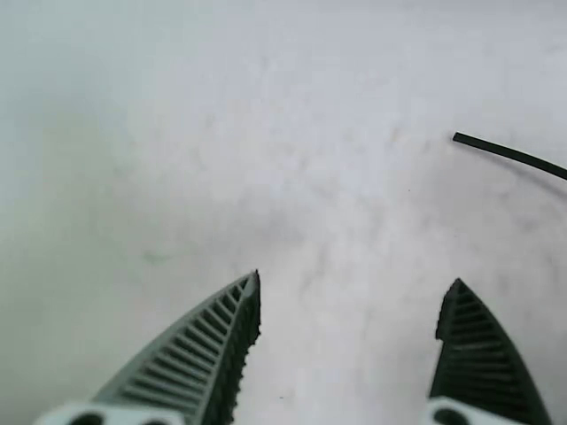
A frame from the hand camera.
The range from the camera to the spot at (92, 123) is 187 mm.
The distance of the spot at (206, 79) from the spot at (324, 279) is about 108 mm.
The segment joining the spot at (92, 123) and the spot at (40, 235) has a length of 55 mm.
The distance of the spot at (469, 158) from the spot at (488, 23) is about 71 mm.
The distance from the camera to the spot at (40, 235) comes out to 177 mm.
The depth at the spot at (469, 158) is 187 mm.
